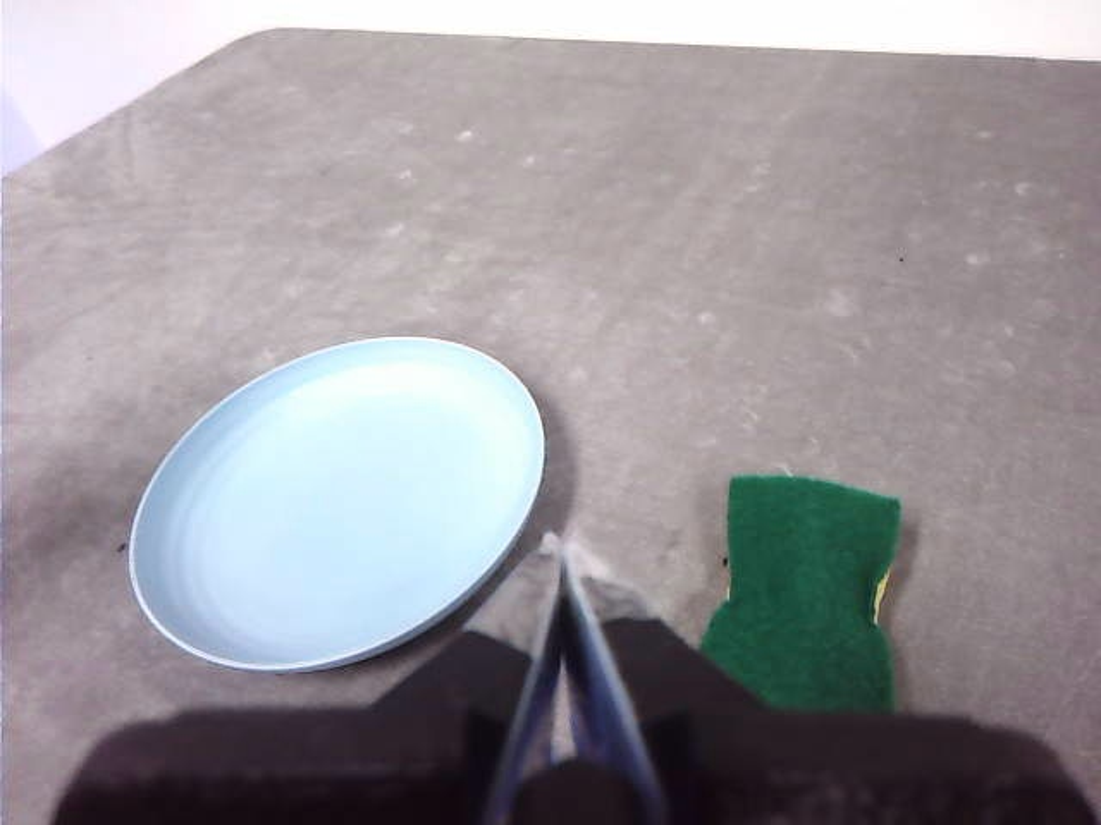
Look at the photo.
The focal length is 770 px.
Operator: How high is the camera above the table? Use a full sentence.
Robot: The lens's height over the table is 297 mm.
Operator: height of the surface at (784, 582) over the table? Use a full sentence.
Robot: Measured up from the table, the surface at (784, 582) is at 31 mm.
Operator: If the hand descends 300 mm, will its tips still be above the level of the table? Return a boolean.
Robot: False.
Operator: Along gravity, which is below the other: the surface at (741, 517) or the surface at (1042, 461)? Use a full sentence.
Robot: The one that's lower is the surface at (1042, 461).
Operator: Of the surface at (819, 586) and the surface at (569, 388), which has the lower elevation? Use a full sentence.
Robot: Of the surface at (819, 586) and the surface at (569, 388), the surface at (569, 388) is lower.
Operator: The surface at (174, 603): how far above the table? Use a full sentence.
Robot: Relative to the table, the height of the surface at (174, 603) is 20 mm.
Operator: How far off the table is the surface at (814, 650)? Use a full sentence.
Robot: Relative to the table, the height of the surface at (814, 650) is 31 mm.
